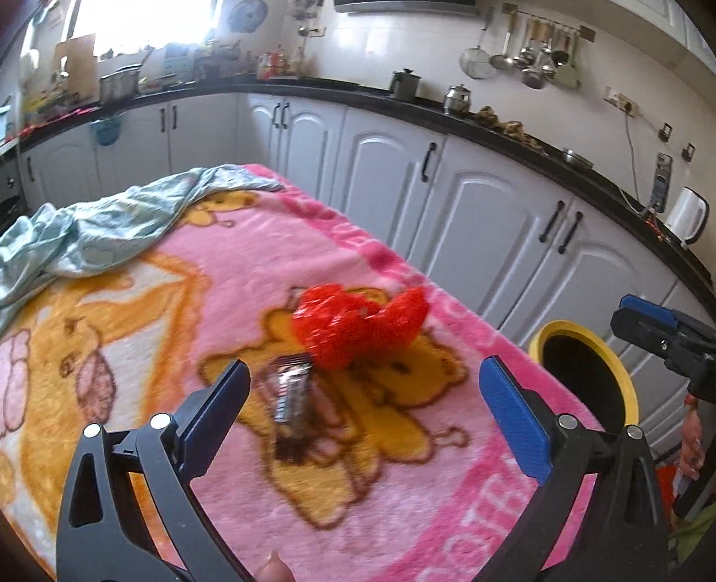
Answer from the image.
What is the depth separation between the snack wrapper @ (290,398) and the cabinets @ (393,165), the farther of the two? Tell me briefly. Roughly 65.9 cm farther from the camera.
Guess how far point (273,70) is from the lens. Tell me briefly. Around 133.5 cm.
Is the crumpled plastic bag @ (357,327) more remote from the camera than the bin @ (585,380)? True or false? False.
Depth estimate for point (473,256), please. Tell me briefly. I'd estimate 80.0 cm.
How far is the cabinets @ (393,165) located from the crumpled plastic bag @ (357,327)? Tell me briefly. Just about 77.8 cm.
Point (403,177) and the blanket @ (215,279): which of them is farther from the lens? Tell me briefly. Point (403,177) is the more distant one.
